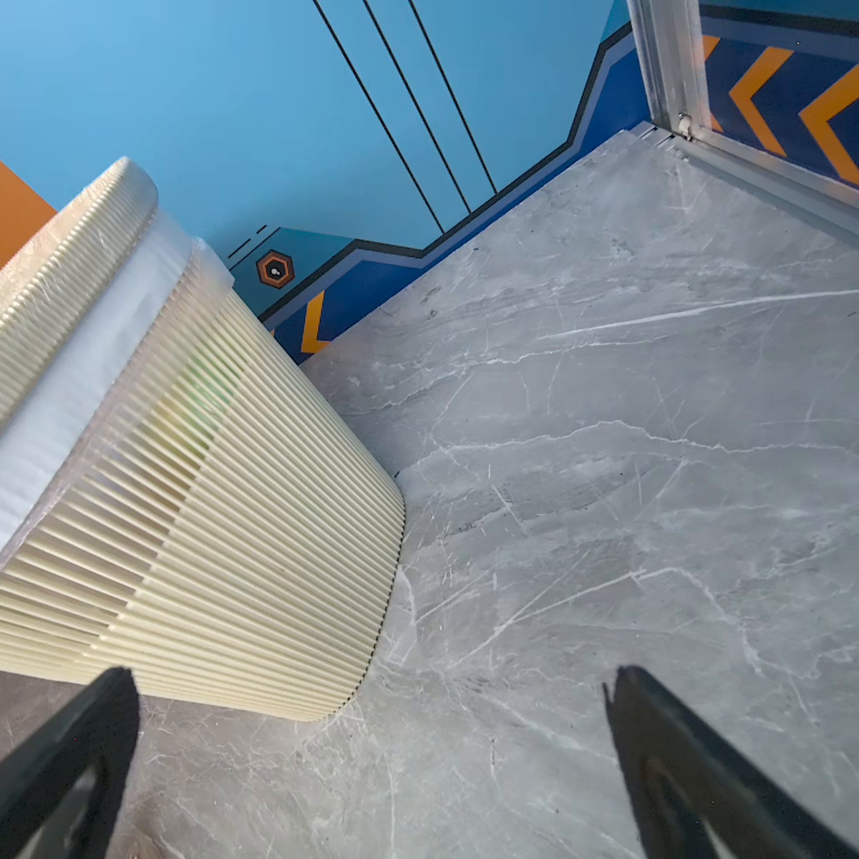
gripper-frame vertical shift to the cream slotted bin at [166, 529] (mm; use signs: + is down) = 60
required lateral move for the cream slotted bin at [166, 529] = left
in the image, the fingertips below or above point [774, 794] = above
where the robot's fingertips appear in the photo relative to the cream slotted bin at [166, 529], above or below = below
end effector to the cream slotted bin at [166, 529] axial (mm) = 120
